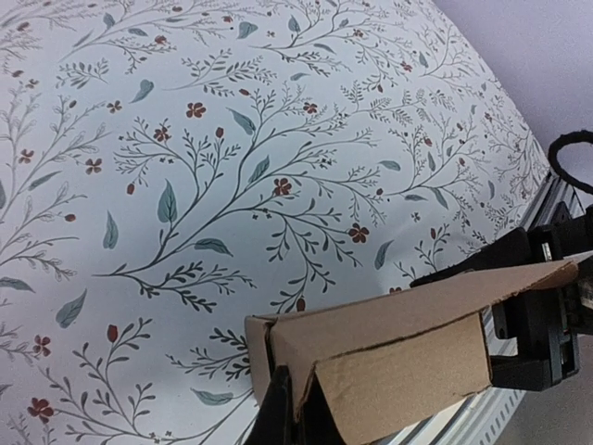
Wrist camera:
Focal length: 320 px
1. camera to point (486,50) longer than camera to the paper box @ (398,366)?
Yes.
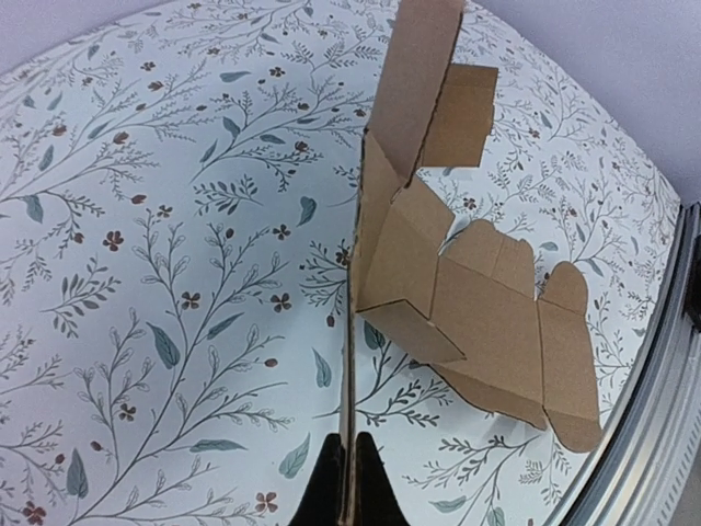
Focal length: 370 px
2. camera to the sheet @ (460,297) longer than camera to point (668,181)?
No.
